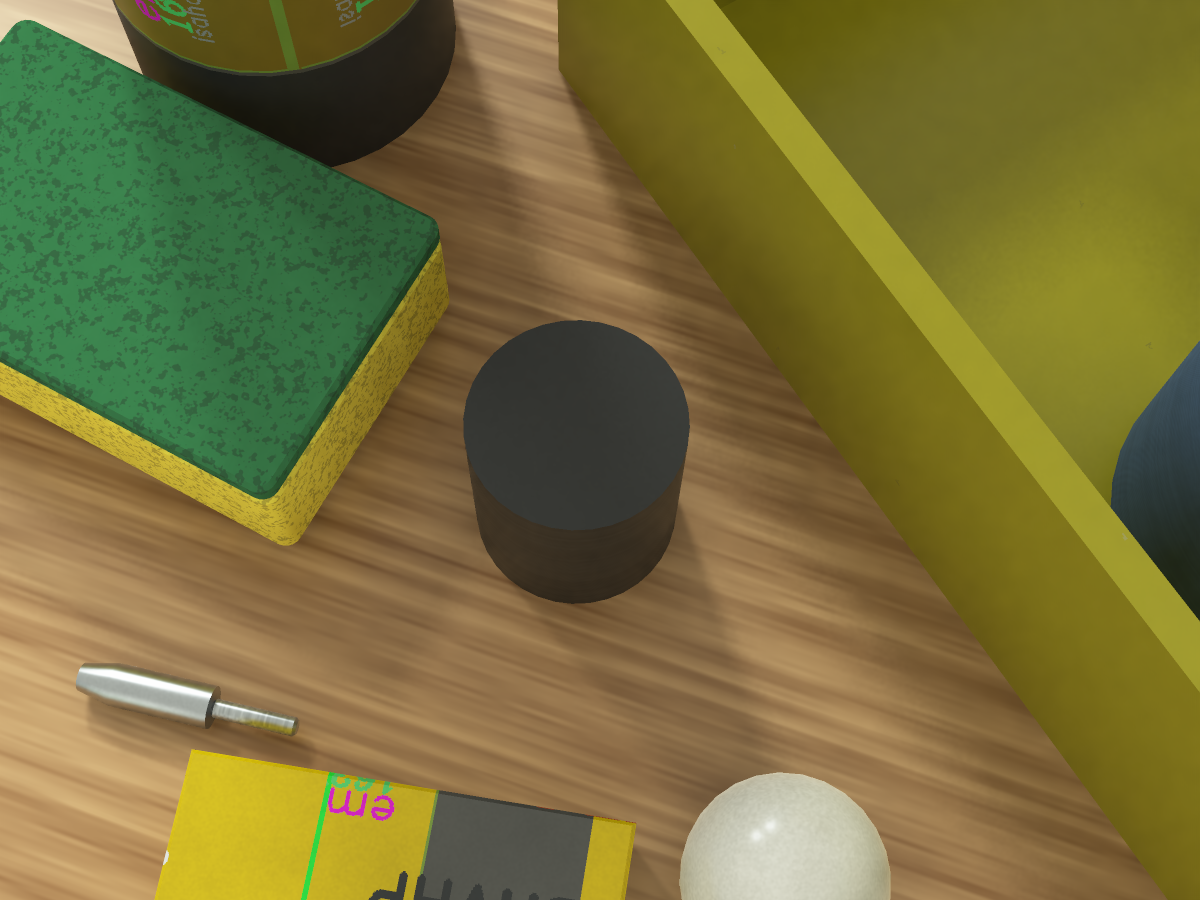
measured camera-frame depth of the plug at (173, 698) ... 0.351 meters
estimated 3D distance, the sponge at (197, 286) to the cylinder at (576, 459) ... 0.089 meters
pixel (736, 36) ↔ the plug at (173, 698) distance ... 0.173 meters
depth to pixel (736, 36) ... 0.332 meters
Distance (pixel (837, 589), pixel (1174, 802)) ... 0.083 meters
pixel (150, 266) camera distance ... 0.355 meters
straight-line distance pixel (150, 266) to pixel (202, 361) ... 0.025 meters
